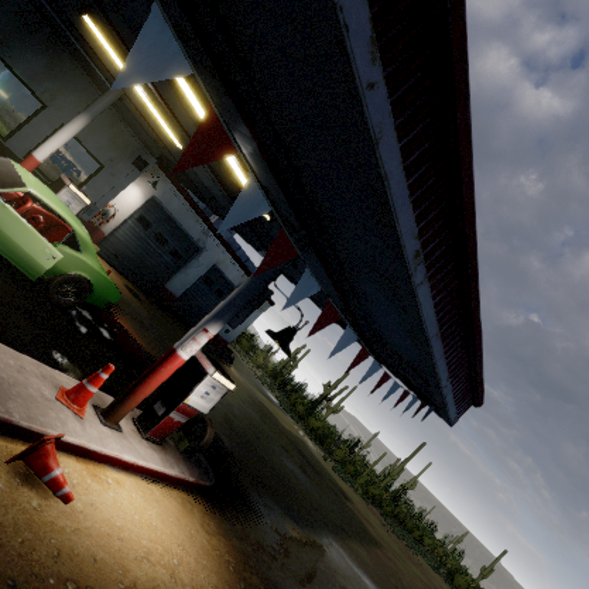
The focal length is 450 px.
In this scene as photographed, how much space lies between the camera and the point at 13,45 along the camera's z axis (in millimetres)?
12885

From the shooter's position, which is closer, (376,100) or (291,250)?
(376,100)

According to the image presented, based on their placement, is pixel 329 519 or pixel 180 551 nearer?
pixel 180 551

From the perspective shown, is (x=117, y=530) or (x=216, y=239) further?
(x=216, y=239)

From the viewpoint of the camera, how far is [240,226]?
42.5 ft

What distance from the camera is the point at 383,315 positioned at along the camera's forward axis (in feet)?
24.6

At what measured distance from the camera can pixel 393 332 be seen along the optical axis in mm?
7814

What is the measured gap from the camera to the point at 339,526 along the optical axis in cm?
1548

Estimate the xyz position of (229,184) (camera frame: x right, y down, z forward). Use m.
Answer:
(-1.31, -2.22, 9.69)

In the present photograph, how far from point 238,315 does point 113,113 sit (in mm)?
11331

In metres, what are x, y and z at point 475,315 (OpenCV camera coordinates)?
(2.26, 0.28, 5.52)

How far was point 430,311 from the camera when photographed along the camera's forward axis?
490 centimetres

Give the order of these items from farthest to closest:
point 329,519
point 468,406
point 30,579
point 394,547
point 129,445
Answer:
point 394,547
point 329,519
point 468,406
point 129,445
point 30,579

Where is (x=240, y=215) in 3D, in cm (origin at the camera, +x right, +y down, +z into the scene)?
(-35, -51, 309)

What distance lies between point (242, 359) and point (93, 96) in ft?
104

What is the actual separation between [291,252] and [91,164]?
14161 millimetres

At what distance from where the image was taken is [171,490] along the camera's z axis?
669cm

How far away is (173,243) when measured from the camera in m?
20.1

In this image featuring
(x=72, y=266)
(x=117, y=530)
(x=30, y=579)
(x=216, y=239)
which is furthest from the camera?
(x=216, y=239)

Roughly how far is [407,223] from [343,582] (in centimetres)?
964

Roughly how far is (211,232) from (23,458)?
1692 cm

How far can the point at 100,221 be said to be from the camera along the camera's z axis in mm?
17336

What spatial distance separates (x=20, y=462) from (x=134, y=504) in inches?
62.0
